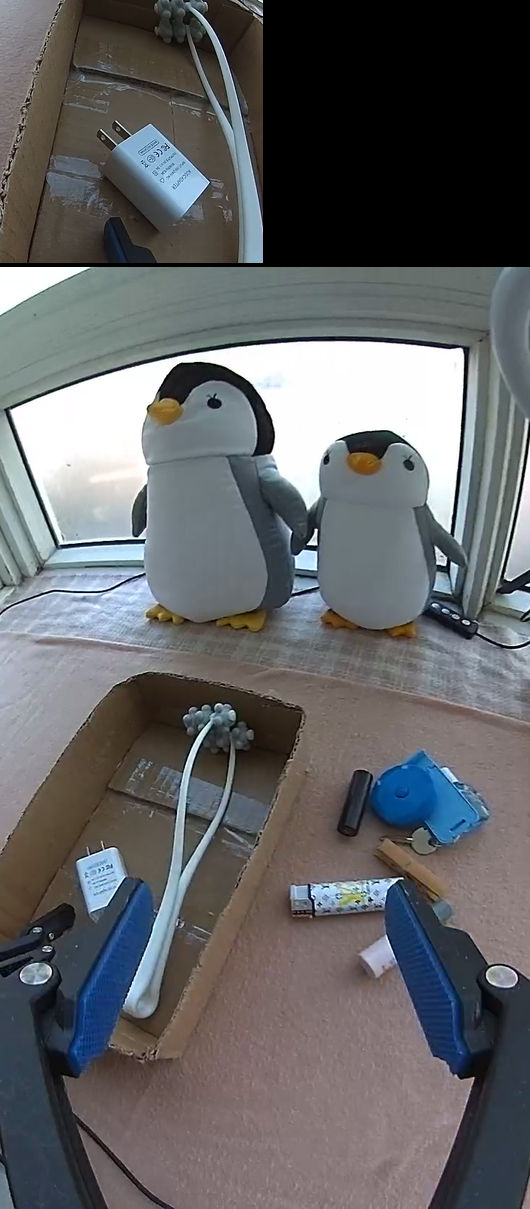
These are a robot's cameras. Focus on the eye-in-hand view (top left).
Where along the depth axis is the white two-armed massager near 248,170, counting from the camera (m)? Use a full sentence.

The estimated depth of the white two-armed massager near 248,170 from the camera is 0.151 m.

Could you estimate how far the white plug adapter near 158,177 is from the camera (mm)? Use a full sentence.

In camera coordinates, the white plug adapter near 158,177 has a depth of 129 mm.

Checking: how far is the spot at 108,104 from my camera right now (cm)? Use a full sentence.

The depth of the spot at 108,104 is 18.0 cm.

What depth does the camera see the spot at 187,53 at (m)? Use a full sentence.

Measured from the camera, the spot at 187,53 is 0.244 m away.

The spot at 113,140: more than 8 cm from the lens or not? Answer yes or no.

yes

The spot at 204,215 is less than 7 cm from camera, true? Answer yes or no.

no

